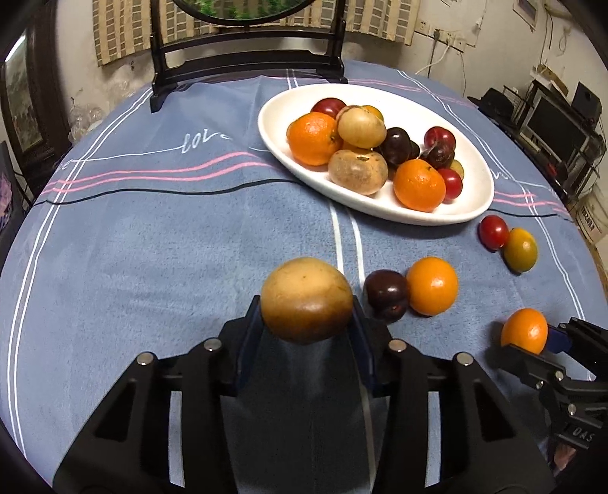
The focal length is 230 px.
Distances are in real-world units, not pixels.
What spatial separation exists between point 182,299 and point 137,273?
0.043m

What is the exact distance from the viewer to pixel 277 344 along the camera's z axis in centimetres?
11.6

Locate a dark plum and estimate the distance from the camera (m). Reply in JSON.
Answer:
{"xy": [387, 294], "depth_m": 0.111}

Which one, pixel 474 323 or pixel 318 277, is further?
pixel 474 323

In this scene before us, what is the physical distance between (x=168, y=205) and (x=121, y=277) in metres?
0.069

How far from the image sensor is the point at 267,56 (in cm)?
33.3

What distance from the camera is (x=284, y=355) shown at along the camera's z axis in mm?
113

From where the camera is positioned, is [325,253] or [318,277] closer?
[318,277]

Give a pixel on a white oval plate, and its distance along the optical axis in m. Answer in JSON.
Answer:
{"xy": [380, 211], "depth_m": 0.140}

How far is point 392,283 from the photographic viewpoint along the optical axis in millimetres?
115

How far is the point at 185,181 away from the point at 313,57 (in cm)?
36.7

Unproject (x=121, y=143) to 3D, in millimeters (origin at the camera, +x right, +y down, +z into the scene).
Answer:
(-240, -129, 218)

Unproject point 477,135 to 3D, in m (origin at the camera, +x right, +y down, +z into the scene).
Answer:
(0.309, -0.188, 0.301)

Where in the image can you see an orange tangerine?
(524, 330)

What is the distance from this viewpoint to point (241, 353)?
0.075 m

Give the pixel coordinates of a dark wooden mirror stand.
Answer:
(247, 64)

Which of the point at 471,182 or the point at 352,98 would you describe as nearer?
the point at 471,182

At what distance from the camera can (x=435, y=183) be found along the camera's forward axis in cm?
15.3

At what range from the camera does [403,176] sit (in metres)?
0.160

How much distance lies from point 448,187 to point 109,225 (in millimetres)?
290

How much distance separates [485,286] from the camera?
144 mm

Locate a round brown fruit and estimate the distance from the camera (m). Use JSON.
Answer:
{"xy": [306, 300], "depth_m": 0.098}

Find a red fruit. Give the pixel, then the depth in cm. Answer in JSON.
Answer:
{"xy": [493, 231], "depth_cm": 15.5}
